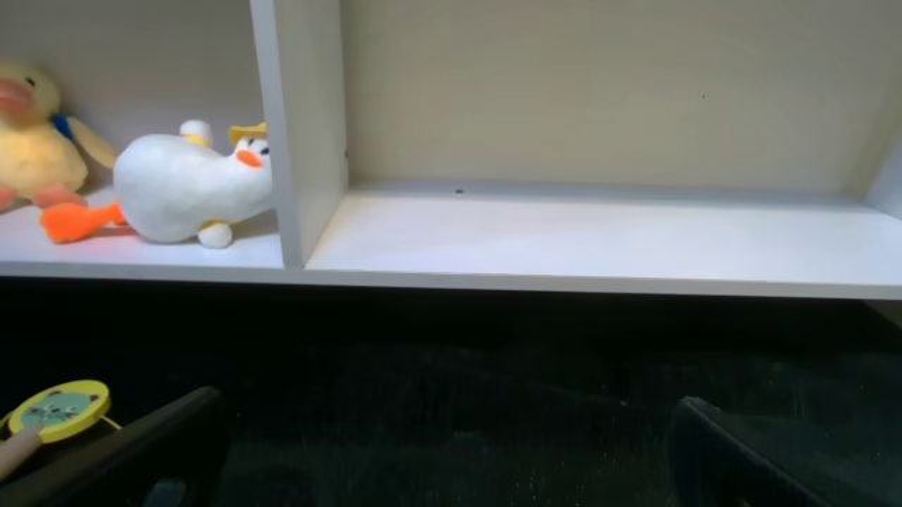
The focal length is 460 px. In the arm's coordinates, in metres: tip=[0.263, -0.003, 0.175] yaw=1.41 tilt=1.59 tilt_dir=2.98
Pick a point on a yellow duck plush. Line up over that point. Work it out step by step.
Yellow duck plush: at (42, 164)
Spot straight below the gripper: below the picture
Error right in the picture ≈ -0.339 m
Error up in the picture ≈ 0.292 m
Picture right, in the arm's axes = (cos(yaw), sin(yaw)) = (cos(1.41), sin(1.41)) = (0.160, 0.987)
Picture up, in the arm's axes = (-sin(yaw), cos(yaw)) = (-0.987, 0.160)
Move = error right * picture right + error up * picture up = -0.339 * (0.160, 0.987) + 0.292 * (-0.987, 0.160) = (-0.342, -0.288) m
Goal = tip + move = (0.263, -0.003) + (-0.342, -0.288) = (-0.079, -0.291) m
Distance to move = sqrt((-0.342)^2 + (-0.288)^2) = 0.447 m
Lined up to begin with (within 0.02 m)? 0.447 >= 0.02, so no
